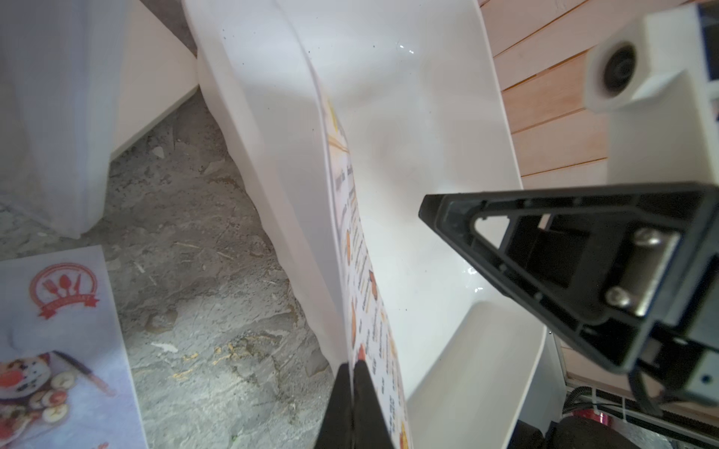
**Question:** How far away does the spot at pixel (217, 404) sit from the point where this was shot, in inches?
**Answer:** ~5.8 inches

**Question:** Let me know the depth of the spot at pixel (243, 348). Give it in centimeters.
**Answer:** ~15.7 centimeters

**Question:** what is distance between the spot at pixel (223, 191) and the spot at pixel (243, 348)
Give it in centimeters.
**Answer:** ~9.2 centimeters

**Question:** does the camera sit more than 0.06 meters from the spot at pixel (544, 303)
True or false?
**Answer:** True

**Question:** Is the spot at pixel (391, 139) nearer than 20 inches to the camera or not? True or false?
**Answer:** True

